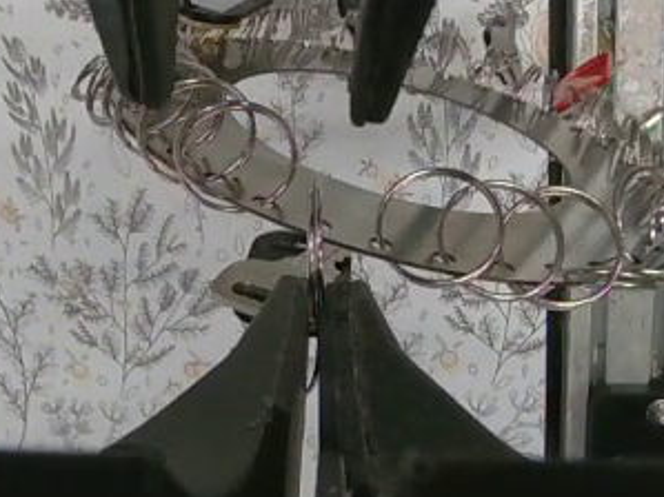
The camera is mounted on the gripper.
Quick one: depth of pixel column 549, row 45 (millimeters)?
around 387 mm

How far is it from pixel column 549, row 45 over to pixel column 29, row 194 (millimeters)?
around 269 mm

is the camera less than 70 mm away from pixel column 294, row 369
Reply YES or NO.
NO

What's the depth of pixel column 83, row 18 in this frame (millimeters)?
around 408 mm

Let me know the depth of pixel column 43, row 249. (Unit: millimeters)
around 456 mm

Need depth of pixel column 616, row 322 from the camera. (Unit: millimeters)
around 433 mm

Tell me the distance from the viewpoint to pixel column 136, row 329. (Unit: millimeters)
around 467 mm

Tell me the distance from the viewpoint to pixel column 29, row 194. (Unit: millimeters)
around 445 mm

